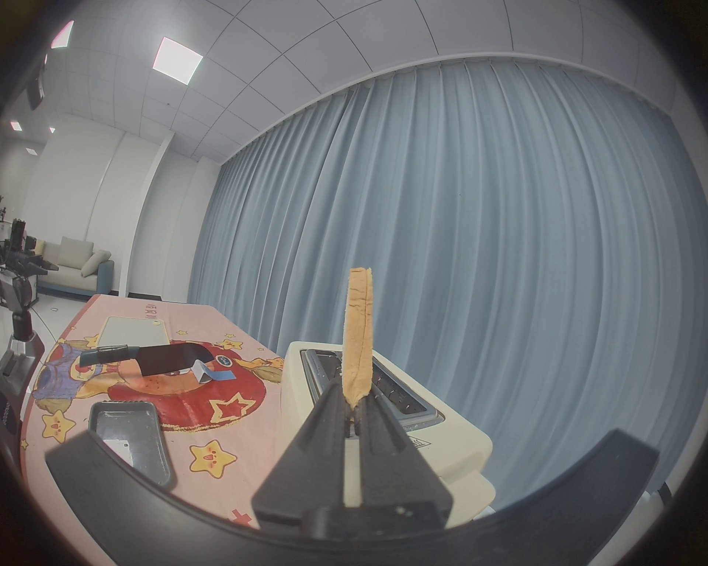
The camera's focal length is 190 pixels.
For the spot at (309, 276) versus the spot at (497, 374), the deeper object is the spot at (309, 276).
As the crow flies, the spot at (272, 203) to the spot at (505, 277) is 1.774 m.
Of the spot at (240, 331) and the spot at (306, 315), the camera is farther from the spot at (306, 315).
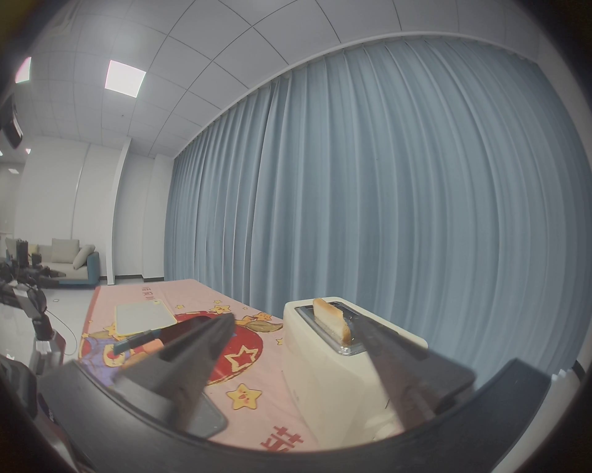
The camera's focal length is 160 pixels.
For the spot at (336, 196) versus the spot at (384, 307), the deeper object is the spot at (336, 196).
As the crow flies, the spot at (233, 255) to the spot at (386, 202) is 1.283 m.
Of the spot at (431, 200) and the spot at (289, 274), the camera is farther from the spot at (289, 274).
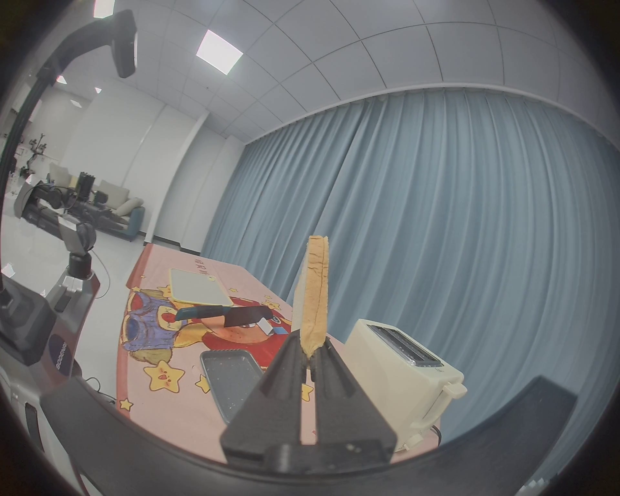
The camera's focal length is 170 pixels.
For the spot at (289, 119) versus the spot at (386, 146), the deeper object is the spot at (289, 119).
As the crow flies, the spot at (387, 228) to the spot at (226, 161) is 3.842 m.
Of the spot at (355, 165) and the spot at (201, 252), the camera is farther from the spot at (201, 252).
